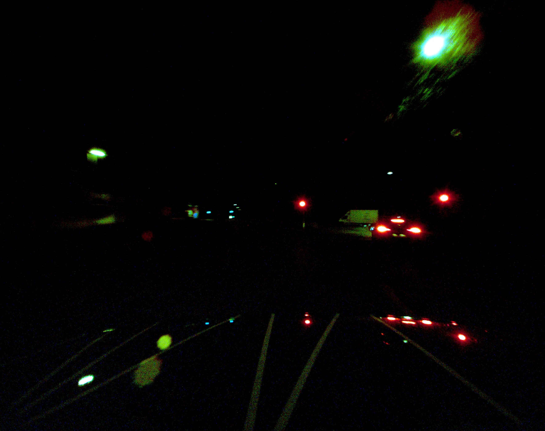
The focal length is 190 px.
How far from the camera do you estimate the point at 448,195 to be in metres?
56.3

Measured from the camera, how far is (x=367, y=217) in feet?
107

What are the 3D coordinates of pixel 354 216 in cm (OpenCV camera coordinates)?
(1426, -19, 3378)

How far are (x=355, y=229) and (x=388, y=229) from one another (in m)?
25.0

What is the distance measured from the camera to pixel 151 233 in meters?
15.8

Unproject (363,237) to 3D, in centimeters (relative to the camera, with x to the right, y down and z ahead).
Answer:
(865, 194, 1839)

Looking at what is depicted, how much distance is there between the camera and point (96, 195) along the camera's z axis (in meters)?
15.2

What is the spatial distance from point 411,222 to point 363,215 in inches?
672

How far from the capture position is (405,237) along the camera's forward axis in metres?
8.23

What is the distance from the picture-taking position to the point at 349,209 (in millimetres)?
47372

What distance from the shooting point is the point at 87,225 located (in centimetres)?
1357

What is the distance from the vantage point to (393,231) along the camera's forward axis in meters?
8.46

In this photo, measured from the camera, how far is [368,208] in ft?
149

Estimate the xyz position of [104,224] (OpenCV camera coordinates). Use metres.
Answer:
(-14.33, 0.58, 16.22)
